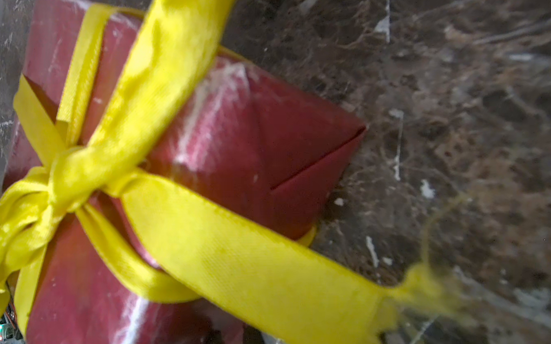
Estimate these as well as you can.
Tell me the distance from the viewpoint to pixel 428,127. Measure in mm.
About 104 millimeters from the camera.
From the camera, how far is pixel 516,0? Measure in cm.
Roughly 9.6 centimeters.
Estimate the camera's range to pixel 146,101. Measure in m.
About 0.058 meters from the camera.
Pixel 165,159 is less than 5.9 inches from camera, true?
Yes.
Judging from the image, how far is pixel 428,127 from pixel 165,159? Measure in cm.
Looks like 8.9 centimeters.
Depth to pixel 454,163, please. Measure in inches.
Depth: 3.9 inches.
